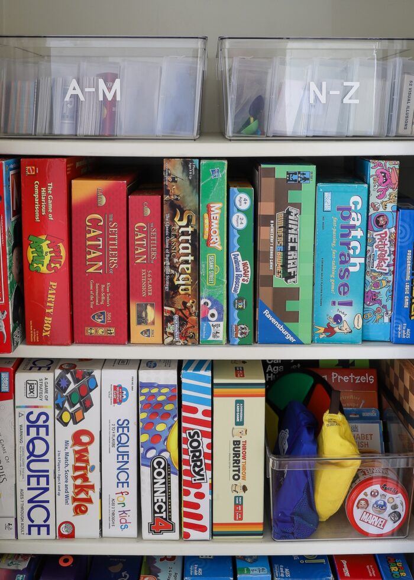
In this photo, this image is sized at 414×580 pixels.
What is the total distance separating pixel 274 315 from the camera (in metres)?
1.11

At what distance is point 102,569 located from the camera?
131 centimetres

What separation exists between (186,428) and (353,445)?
1.03 ft

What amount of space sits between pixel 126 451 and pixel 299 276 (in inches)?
18.1

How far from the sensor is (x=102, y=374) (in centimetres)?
114

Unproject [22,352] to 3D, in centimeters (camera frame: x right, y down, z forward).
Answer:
(-33, 11, 112)

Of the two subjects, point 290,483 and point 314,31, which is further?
point 314,31

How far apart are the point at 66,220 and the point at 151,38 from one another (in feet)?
1.10

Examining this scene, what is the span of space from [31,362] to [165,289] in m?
0.31

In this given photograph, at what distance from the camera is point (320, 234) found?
1.09 meters

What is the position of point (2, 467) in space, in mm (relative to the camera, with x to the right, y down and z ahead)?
(-386, 336, 1172)

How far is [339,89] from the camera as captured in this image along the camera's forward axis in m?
1.04

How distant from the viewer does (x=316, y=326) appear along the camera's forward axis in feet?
3.71

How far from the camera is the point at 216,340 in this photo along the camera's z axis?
3.71 ft

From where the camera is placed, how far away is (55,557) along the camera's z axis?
1.30 metres

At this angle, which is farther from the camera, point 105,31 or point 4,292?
point 105,31

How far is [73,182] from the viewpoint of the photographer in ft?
3.51

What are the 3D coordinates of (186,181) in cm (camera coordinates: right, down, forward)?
(-3, -18, 106)

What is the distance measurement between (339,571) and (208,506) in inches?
12.1

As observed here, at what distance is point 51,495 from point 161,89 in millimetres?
770
